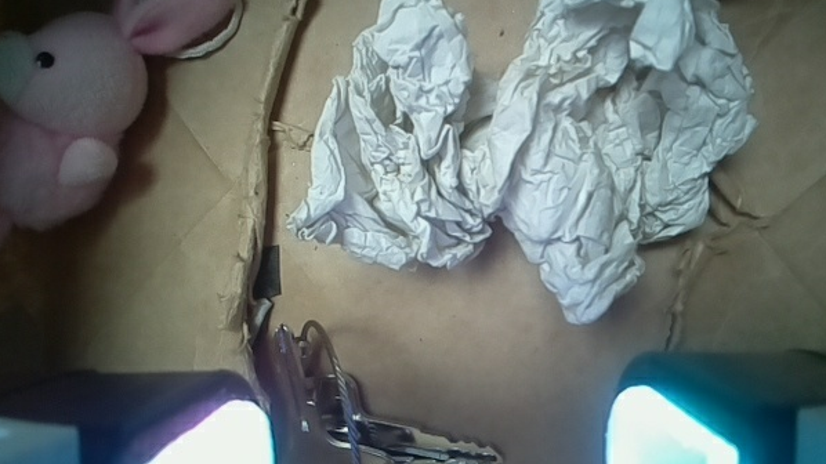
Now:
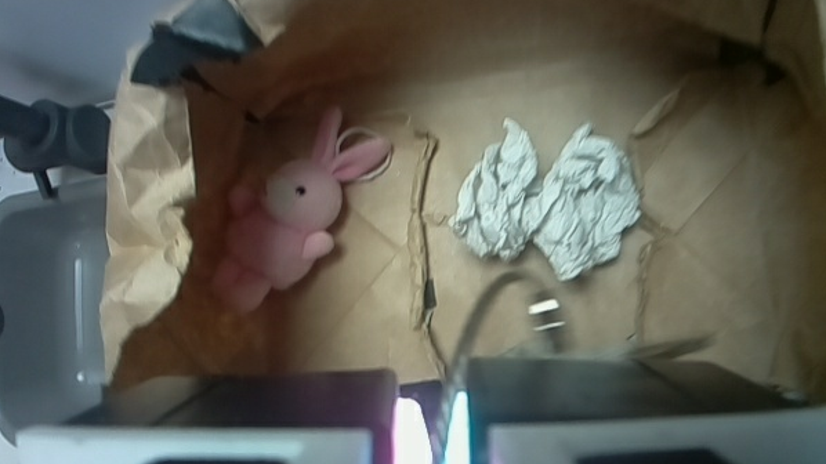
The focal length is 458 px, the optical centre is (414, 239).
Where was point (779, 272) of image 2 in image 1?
out of view
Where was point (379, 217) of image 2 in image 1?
[207, 124]
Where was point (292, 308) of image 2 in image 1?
[81, 260]
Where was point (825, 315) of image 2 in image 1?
out of view
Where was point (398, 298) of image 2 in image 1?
[216, 272]
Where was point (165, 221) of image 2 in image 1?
out of view
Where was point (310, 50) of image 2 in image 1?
out of view
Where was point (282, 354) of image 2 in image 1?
[62, 329]
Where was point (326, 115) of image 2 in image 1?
out of view
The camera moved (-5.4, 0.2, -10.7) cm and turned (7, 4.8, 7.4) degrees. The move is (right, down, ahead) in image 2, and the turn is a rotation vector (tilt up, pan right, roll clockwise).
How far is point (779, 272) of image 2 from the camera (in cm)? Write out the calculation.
Match in image 1: out of view, so can't triangulate
Depth ≈ 18.8 cm
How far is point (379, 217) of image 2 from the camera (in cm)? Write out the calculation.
Match in image 1: (207, 124)
Lens distortion: small
With the camera's turn undone = (207, 124) rotated by (-7, -4.8, -7.4) degrees = (154, 209)
Shift in x = 154 - 379 = -225 px
Pixels from centre = 154 - 414 = -260 px
Depth = (focal length · move right - pixels from centre · move ahead) / shift = (458 · (-5.4) - (-260) · (-10.7)) / (-225) = (-2473.2 - 2782) / (-225) = -5255.2 / (-225) = 23.4 cm
